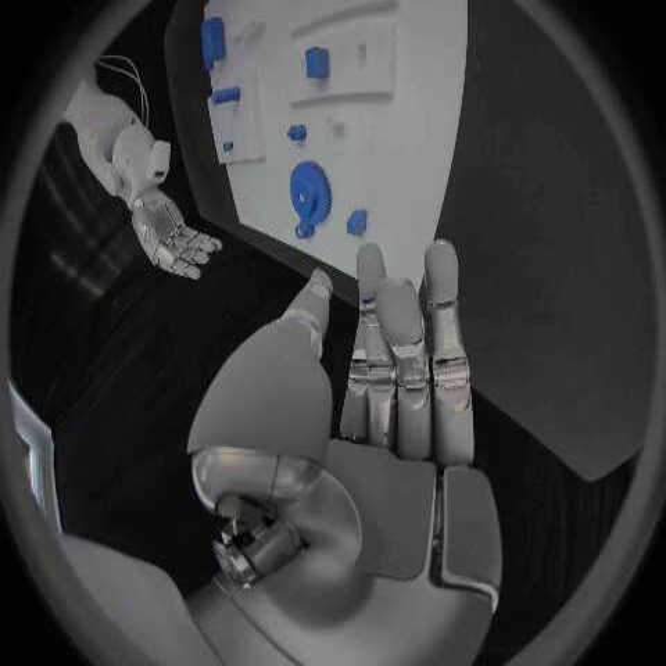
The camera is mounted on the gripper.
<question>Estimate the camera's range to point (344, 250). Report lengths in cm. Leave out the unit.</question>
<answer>21.2</answer>
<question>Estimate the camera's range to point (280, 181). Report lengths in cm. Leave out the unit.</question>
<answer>21.0</answer>
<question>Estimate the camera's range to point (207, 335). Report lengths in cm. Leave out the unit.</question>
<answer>67.0</answer>
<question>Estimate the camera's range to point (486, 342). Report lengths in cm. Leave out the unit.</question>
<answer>15.6</answer>
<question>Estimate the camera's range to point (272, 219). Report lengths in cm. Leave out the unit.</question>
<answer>26.1</answer>
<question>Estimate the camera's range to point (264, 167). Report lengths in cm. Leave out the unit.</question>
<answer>21.1</answer>
